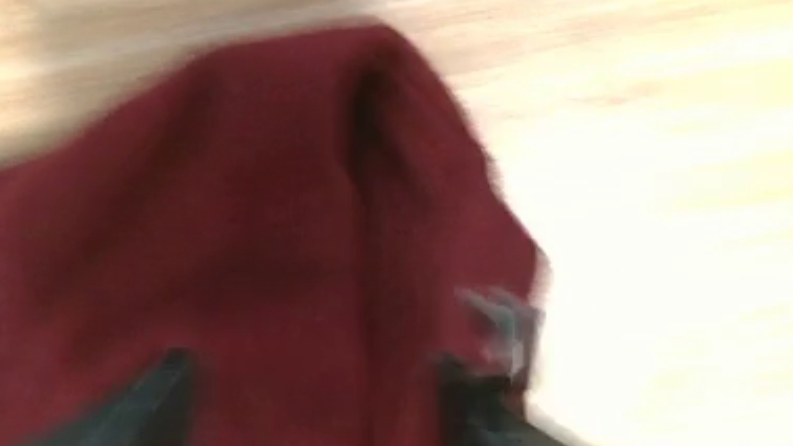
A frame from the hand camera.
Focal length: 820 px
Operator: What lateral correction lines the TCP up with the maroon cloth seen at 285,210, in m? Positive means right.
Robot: -0.005
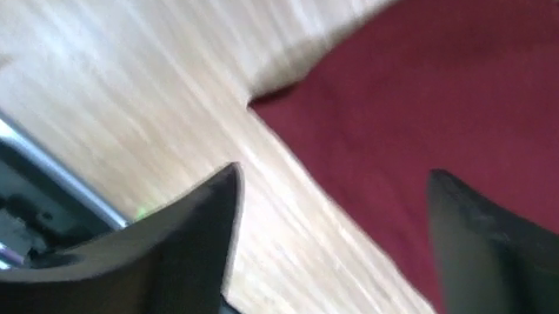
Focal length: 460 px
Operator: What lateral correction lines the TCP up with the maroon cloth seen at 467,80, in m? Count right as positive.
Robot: 0.055
